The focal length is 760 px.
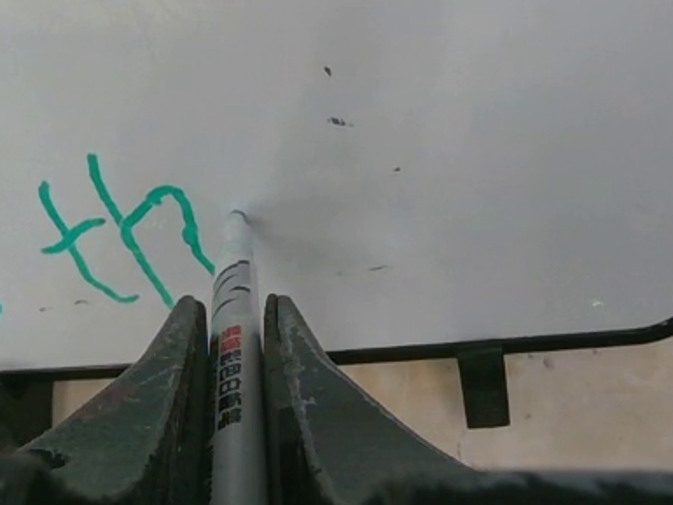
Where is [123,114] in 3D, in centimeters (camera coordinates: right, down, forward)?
(-5.4, -3.5, 18.6)

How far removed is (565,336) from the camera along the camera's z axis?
0.226 m

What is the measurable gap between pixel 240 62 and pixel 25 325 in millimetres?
118

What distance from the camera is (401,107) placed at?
18.2cm

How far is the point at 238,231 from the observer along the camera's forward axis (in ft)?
0.666

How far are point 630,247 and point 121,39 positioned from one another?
0.140 meters

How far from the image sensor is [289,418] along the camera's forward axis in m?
0.087

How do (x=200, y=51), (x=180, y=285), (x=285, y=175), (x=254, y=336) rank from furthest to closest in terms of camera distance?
1. (x=180, y=285)
2. (x=285, y=175)
3. (x=200, y=51)
4. (x=254, y=336)

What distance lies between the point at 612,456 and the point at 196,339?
0.595 feet

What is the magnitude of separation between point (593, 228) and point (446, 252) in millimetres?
38

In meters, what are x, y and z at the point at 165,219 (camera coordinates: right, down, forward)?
(-0.048, -0.009, 0.206)

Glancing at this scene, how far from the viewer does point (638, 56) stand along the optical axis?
17.3 centimetres

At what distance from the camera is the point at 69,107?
0.185 m

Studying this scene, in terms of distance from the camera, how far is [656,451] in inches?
9.81

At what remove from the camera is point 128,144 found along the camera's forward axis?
0.191 meters

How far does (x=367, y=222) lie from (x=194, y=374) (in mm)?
111

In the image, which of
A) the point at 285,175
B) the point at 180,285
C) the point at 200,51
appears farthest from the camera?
the point at 180,285

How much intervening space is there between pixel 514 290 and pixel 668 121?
6.0 cm

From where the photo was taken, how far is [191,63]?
0.580 feet

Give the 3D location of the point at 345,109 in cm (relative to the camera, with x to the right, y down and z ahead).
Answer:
(0.2, -3.5, 18.3)

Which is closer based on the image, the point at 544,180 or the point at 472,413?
the point at 544,180

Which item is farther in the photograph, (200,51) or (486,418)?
(486,418)
